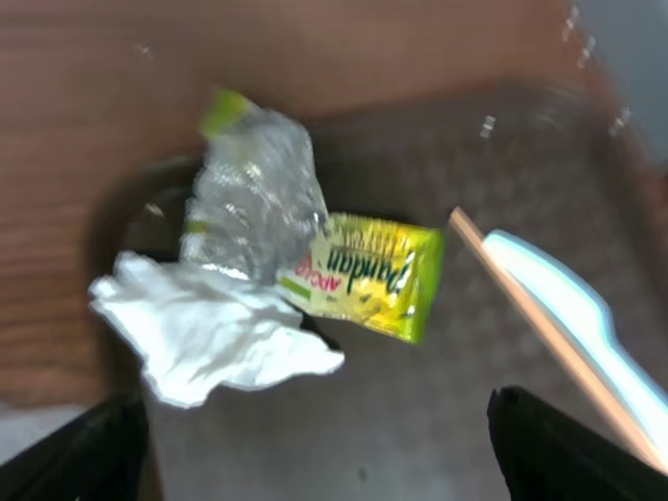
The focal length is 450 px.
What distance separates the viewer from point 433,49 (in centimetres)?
28.0

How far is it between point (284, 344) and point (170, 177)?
0.110m

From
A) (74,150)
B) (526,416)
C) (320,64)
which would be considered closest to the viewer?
(526,416)

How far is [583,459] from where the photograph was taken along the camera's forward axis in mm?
65

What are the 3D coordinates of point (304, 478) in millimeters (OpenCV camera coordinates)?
(-14, 109, 214)

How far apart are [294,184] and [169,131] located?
0.084m

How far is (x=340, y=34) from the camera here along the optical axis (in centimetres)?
27.6

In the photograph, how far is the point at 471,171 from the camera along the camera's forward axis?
261 millimetres

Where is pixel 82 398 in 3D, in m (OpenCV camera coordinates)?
(-0.120, 0.071, 0.210)

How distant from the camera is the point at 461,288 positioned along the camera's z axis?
244 millimetres

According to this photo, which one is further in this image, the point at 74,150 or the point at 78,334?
the point at 74,150

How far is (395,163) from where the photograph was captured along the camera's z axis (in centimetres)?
25.7

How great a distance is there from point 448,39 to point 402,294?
168 mm

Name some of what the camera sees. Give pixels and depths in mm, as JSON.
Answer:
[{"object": "foil", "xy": [248, 202], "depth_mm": 219}, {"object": "yellow-green snack wrapper", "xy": [368, 276], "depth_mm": 226}]

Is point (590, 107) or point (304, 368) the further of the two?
point (590, 107)

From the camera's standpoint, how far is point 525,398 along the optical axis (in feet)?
0.279

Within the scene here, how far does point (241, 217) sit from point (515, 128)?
0.171 meters

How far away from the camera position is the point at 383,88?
0.270 metres
